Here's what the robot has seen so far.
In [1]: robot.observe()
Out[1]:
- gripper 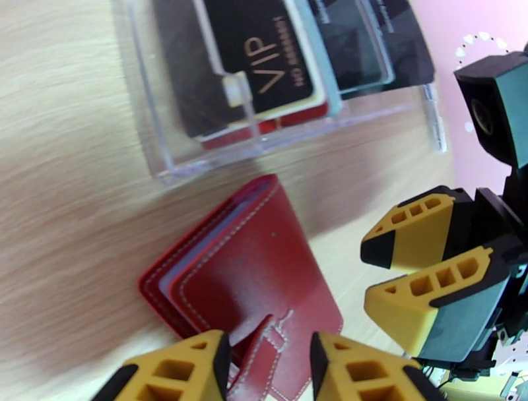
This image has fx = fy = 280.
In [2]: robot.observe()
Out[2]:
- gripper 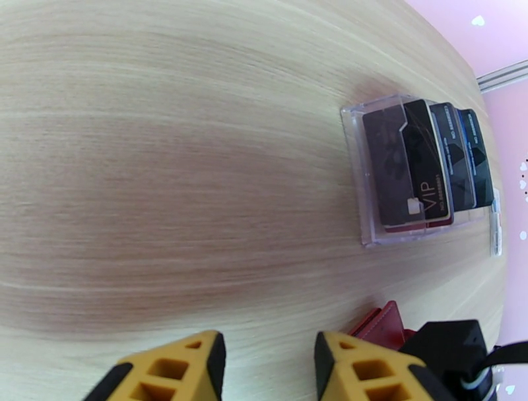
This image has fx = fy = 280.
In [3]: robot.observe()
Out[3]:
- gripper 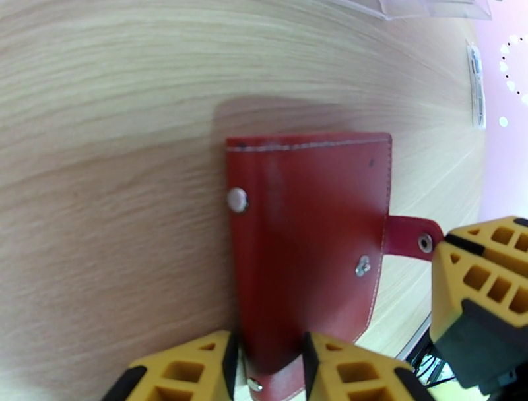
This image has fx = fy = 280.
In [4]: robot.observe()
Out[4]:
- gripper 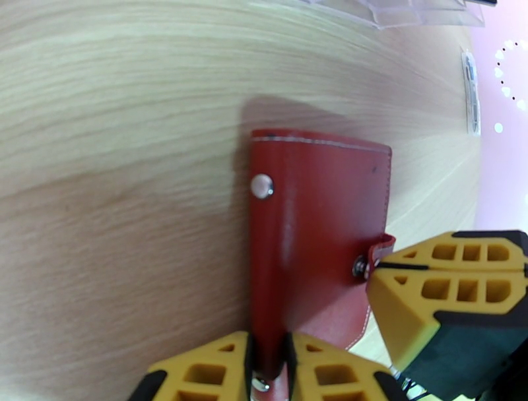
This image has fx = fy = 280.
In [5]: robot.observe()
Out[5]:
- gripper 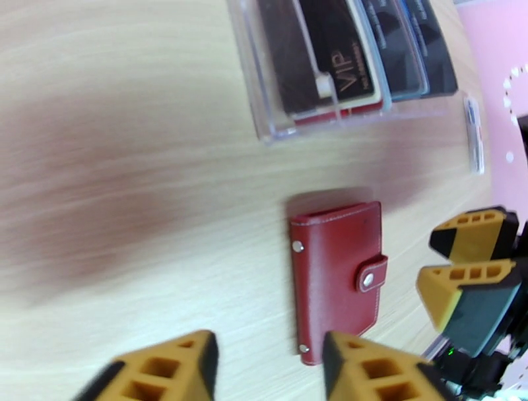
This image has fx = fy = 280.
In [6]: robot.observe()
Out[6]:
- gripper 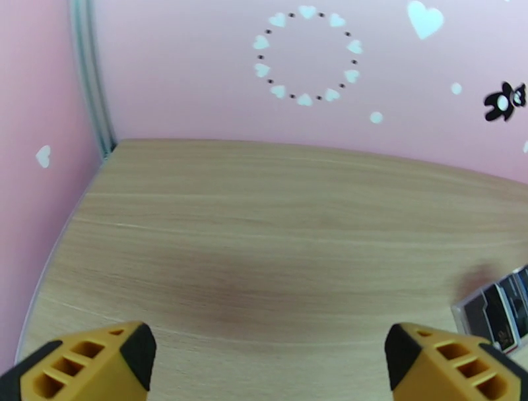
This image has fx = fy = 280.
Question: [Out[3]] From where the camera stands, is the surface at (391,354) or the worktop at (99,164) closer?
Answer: the worktop at (99,164)

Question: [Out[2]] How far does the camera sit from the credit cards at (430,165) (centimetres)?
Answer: 16.6 centimetres

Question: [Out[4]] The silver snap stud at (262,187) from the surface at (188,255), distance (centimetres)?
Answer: 2.9 centimetres

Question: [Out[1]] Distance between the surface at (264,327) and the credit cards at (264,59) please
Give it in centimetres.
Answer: 10.0 centimetres

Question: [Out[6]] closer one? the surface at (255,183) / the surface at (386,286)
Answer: the surface at (386,286)

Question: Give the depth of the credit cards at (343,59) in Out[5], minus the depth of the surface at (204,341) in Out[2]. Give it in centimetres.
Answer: 4.0 centimetres

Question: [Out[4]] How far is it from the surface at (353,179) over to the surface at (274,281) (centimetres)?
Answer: 4.6 centimetres

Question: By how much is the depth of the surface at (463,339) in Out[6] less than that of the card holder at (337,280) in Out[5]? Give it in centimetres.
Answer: 10.5 centimetres

